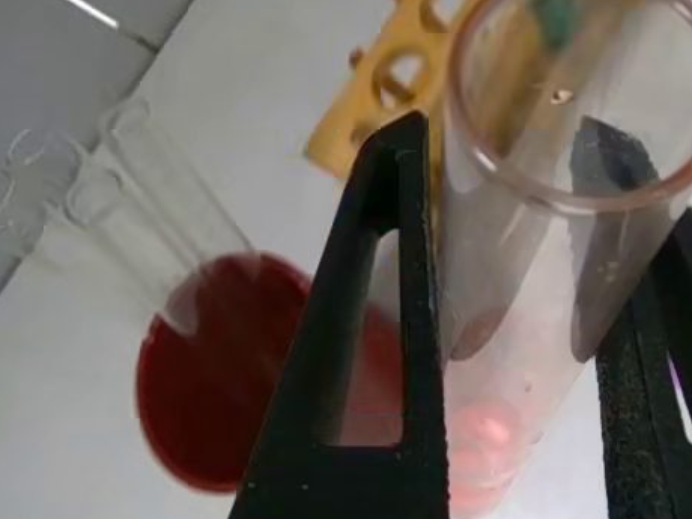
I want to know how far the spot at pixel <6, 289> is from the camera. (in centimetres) around 53.6 centimetres
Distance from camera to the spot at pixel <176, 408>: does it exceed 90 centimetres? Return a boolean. false
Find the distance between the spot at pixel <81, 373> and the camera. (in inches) around 19.5 inches
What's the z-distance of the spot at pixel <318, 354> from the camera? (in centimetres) around 9.3 centimetres
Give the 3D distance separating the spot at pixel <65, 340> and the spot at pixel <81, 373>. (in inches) around 0.9 inches
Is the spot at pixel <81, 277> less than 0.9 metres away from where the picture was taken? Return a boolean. true
